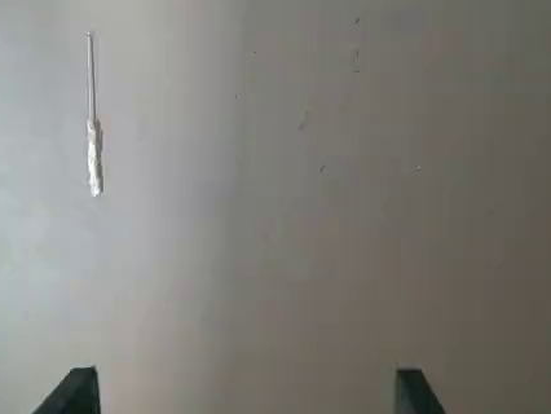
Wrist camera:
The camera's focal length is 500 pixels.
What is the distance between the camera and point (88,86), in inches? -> 23.5 inches.
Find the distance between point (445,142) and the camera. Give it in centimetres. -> 57.7 centimetres.
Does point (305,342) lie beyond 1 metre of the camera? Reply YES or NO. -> NO.
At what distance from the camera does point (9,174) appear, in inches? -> 24.6 inches.
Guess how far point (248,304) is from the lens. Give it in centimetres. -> 63.0 centimetres.
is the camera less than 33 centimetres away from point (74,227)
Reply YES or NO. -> NO.
